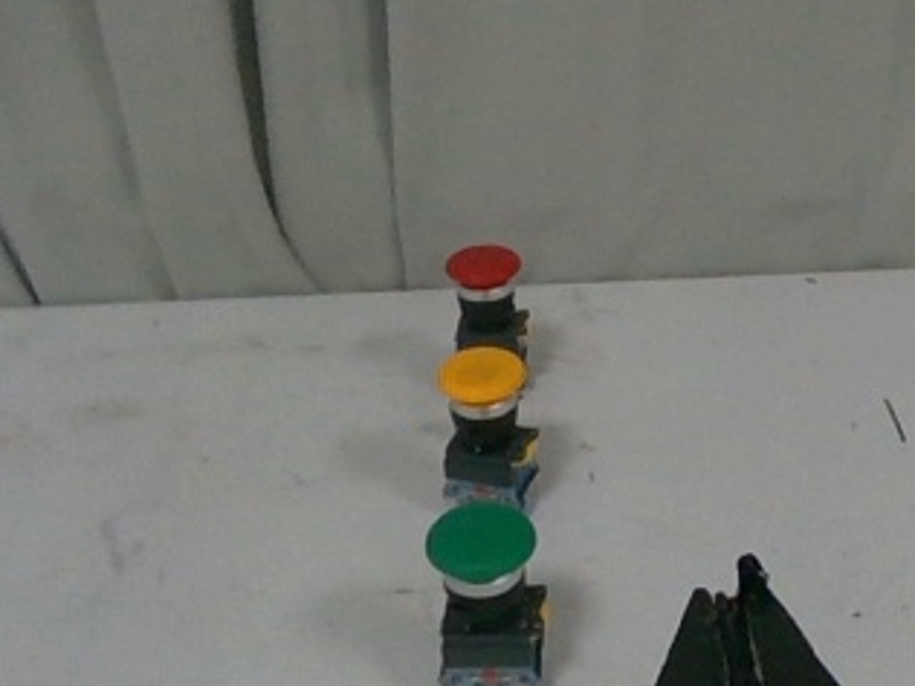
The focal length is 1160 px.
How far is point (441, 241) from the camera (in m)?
0.690
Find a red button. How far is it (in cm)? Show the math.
Location: (482, 267)
Opposite edges: (447, 267), (519, 267)
Size in the image = 519 - 447 = 72 px
Actual size ≈ 3.6 cm
Depth = focal length · actual size / size in the image = 1160 · 3.6 / 72 = 58.0 cm
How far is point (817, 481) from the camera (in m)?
0.543
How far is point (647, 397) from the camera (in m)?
0.607
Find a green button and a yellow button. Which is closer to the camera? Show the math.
Green button: at (482, 542), depth ≈ 39.2 cm
Yellow button: at (482, 374), depth ≈ 48.8 cm
Compare the depths: 39.2 < 48.8
Closer: green button
